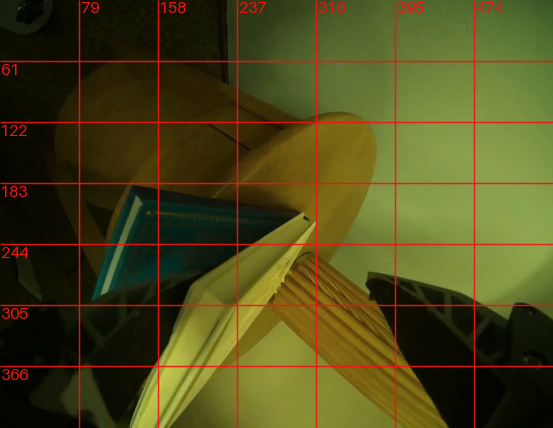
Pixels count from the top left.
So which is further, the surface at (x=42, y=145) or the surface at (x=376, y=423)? The surface at (x=376, y=423).
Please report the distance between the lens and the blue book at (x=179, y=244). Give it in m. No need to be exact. Approximately 0.15 m.
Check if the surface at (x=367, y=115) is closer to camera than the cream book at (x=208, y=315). Nope.
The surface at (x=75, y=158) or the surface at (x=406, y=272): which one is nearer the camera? The surface at (x=75, y=158).
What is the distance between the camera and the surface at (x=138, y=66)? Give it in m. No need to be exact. Approximately 0.46 m.
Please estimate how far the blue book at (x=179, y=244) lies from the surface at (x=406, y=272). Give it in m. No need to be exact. Approximately 0.69 m.
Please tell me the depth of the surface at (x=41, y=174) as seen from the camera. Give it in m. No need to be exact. Approximately 0.56 m.
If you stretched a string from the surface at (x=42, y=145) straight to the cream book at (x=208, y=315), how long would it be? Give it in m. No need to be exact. Approximately 0.71 m.
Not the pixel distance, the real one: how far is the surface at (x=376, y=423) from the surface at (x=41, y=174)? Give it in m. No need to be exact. Approximately 1.44 m.
